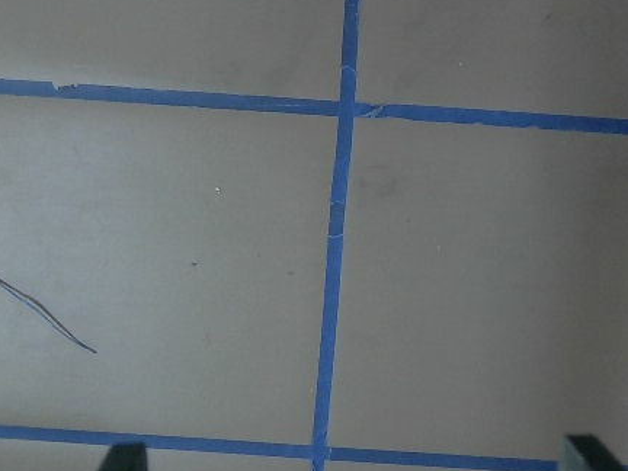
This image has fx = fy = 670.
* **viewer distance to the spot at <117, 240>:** 0.452 m.
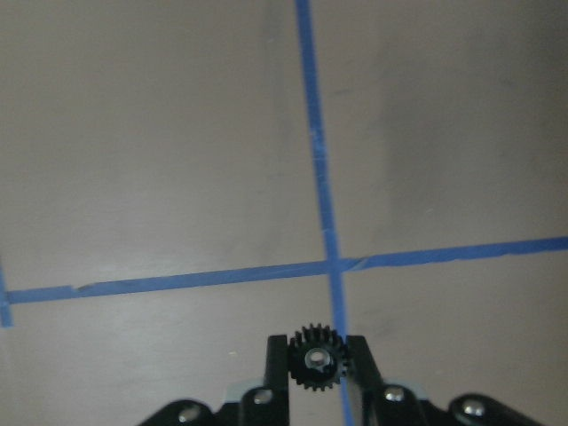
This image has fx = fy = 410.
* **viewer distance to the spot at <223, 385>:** 0.307 m.
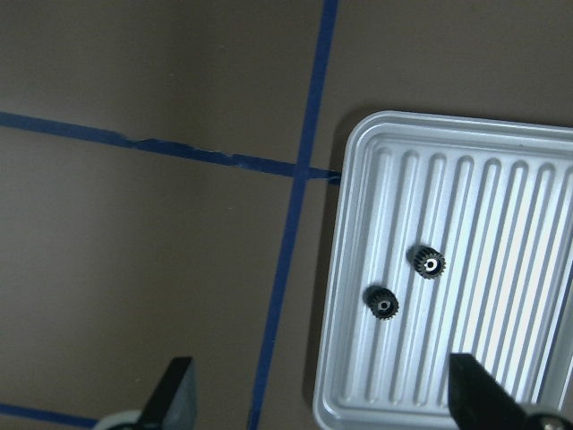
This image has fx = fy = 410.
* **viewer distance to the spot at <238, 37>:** 0.283 m.
